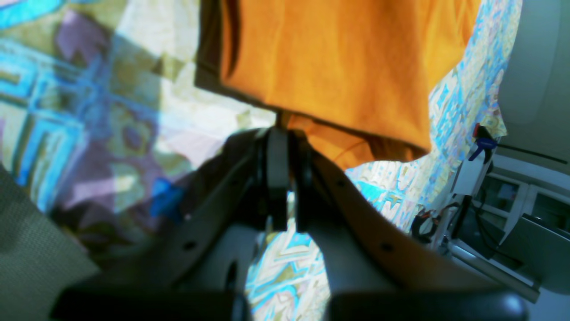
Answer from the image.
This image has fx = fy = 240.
depth from camera for the point at [339, 155]
Answer:
Maybe 14.3 centimeters.
depth from camera for the point at [141, 92]
Answer:
Maybe 7.4 centimeters.
depth from camera for the point at [276, 87]
Answer:
Maybe 9.8 centimeters.
depth from camera for the point at [524, 76]
Answer:
Maybe 60.1 centimeters.
